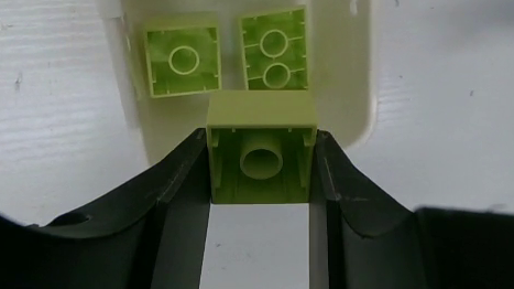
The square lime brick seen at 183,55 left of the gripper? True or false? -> True.
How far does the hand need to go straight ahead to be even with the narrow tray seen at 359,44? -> 4.6 cm.
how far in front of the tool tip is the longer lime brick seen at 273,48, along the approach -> 6.0 cm.
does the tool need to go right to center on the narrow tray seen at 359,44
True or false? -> True.
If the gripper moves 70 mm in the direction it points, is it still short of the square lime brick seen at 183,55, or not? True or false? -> False.
